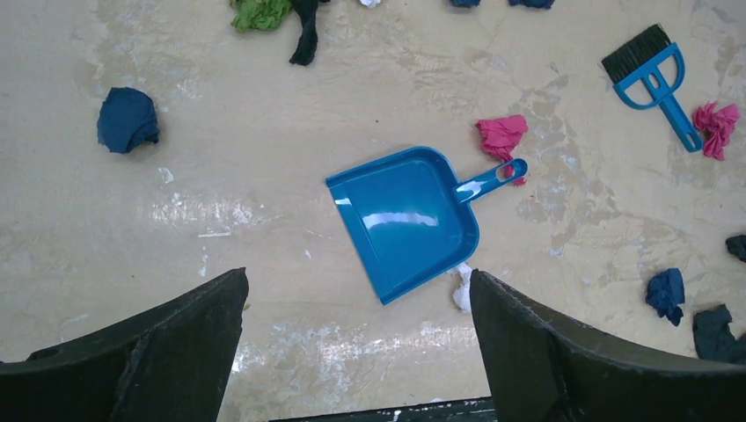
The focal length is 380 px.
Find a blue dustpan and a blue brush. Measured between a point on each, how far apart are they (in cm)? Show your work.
Blue dustpan: at (402, 198), depth ≈ 36.3 cm
Blue brush: at (632, 61), depth ≈ 43.7 cm
Difference across the image ≈ 31.9 cm
Depth difference = 43.7 − 36.3 = 7.4 cm
Total distance = √(difference across the image² + depth difference²) = √(31.9² + 7.4²) = 32.7 cm
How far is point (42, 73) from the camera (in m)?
0.306
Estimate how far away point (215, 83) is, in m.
0.335
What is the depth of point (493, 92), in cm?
39.7
